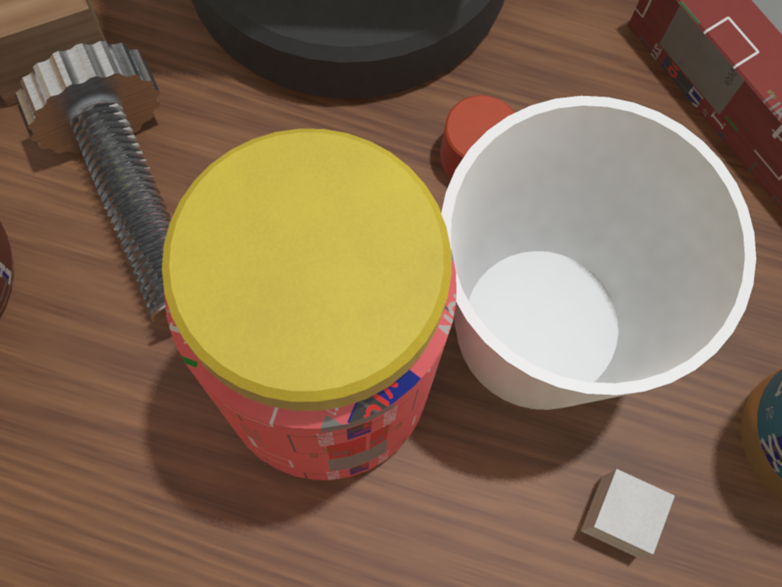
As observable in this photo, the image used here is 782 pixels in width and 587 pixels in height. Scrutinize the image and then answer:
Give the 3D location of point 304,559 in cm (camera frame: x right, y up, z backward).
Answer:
(-2.9, -8.9, -33.2)

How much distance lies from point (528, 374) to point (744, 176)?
0.169 meters

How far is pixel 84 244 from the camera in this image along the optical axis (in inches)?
14.29

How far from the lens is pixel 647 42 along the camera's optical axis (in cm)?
39.1

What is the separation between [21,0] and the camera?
0.343 metres

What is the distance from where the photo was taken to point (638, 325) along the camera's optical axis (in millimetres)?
337

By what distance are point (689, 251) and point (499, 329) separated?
0.256 ft

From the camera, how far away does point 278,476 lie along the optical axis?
1.116 feet

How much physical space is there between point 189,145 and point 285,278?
0.556ft

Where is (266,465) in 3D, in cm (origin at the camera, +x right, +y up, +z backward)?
(-4.3, -6.0, -34.1)

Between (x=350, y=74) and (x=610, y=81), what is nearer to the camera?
(x=350, y=74)

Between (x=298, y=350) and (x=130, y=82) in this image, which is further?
(x=130, y=82)

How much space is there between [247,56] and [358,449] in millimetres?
168

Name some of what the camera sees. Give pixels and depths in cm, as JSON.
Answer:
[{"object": "cube", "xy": [628, 514], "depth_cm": 32.0}, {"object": "cup", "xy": [594, 252], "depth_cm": 35.2}]

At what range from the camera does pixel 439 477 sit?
0.342m

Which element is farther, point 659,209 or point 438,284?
point 659,209

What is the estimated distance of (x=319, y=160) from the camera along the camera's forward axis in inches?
9.17

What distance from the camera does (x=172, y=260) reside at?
22.5 centimetres
